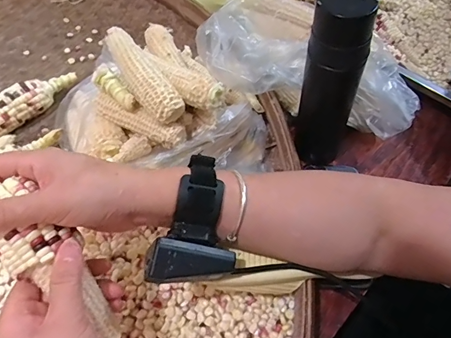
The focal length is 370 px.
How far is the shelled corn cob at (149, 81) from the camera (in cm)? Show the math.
Endpoints: (106, 31), (178, 118)
Actual size ≈ 12.7 cm
Size in pixels = sqrt((178 - 106)^2 + (118 - 31)^2) = 113 px
Distance from the camera = focal length * actual size / size in pixels = 370 * 12.7 / 113 = 41.6 cm
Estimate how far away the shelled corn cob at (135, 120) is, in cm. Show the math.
Endpoints: (96, 102), (184, 140)
Actual size ≈ 10.7 cm
Size in pixels = sqrt((184 - 96)^2 + (140 - 102)^2) = 96 px
Distance from the camera = focal length * actual size / size in pixels = 370 * 10.7 / 96 = 41.2 cm
